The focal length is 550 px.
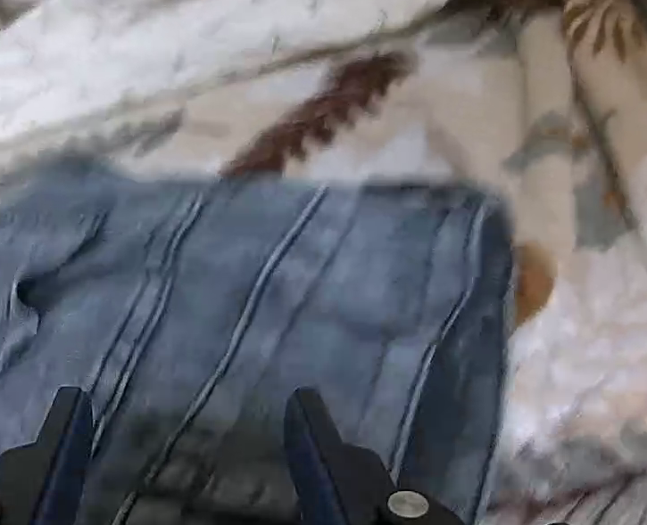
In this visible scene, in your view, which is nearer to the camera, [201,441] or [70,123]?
[201,441]

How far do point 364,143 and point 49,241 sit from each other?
7.07 inches

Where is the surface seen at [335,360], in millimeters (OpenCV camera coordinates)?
(4, 29, 164)

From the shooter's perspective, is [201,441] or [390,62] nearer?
[201,441]

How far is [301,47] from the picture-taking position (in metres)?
0.367

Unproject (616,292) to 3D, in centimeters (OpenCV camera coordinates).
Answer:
(13.0, 1.3, 21.6)

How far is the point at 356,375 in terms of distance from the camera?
161mm

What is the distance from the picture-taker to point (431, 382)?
0.535ft

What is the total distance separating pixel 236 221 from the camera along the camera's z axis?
0.631 feet

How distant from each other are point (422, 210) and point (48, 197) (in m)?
0.162

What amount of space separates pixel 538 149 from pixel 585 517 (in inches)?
7.12

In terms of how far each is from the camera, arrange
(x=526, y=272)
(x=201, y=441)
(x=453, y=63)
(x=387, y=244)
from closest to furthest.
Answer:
(x=201, y=441), (x=387, y=244), (x=526, y=272), (x=453, y=63)

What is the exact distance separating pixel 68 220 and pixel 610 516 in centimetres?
23.2

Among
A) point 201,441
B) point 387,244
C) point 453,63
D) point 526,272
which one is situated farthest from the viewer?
point 453,63

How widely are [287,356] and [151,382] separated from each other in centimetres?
4.3

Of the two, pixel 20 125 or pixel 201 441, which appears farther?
pixel 20 125

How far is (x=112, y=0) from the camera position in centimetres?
40.9

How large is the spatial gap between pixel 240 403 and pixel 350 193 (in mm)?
86

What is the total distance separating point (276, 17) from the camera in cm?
37.5

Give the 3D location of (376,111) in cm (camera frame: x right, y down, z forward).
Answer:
(3.4, -9.0, 32.2)

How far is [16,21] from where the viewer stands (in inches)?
16.91

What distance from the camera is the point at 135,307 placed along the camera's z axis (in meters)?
0.176

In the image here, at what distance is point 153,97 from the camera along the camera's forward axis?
370 mm
